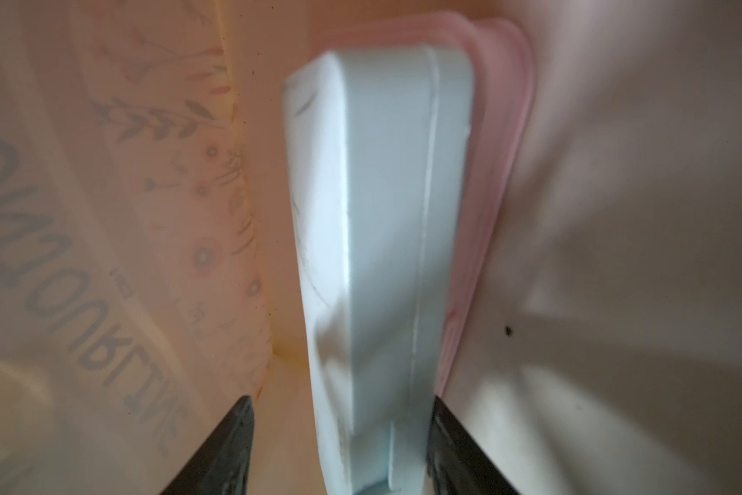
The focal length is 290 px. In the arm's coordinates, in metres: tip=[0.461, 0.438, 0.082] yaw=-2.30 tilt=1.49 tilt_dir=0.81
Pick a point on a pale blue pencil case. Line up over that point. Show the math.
Pale blue pencil case: pixel (381, 222)
Spot straight below the gripper: (335, 415)
Gap right in the image ≈ 0.012 m
Gap up in the image ≈ 0.067 m
Image right, in the arm's axes = (cos(yaw), sin(yaw)) = (cos(-2.30), sin(-2.30)) = (-0.666, -0.746)
Image up, in the arm's axes = (-sin(yaw), cos(yaw)) = (0.746, -0.666)
Move = gap right · image right + gap up · image up = 0.012 · (-0.666, -0.746) + 0.067 · (0.746, -0.666) = (0.042, -0.054) m
Target = tip + move = (0.461, 0.438) + (0.042, -0.054) = (0.503, 0.384) m
Length of the move = √(0.042² + (-0.054)²) = 0.068 m
Lined up before the move (within 0.02 m)? 0.068 ≥ 0.02, so no
